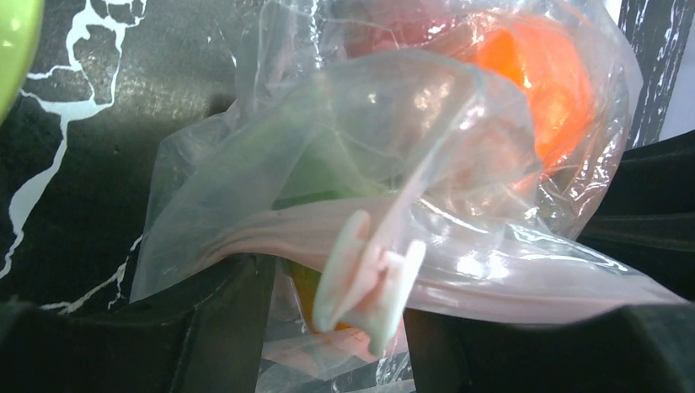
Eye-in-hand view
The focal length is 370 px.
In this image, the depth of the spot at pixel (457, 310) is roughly 3.0 in.
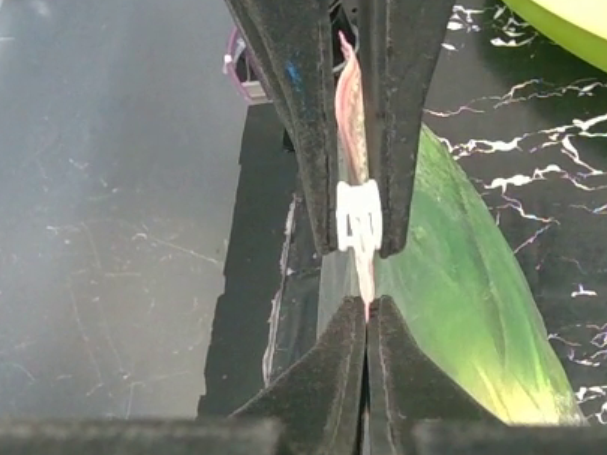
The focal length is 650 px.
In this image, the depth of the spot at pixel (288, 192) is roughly 22.2 in.
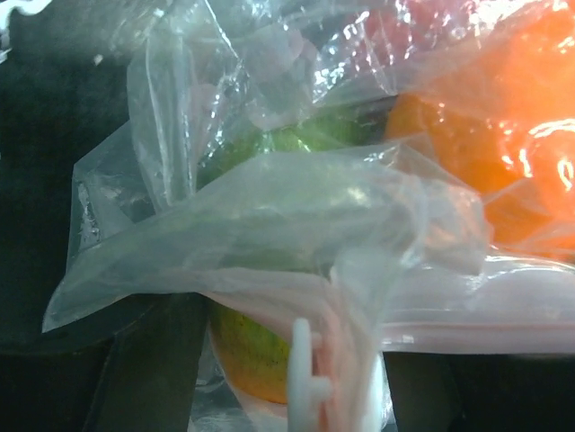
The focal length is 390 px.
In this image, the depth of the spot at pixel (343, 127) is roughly 5.5 in.
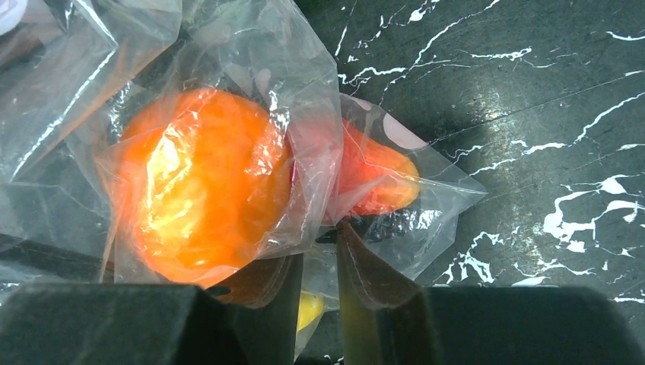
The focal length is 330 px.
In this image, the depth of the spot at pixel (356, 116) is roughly 7.6 in.
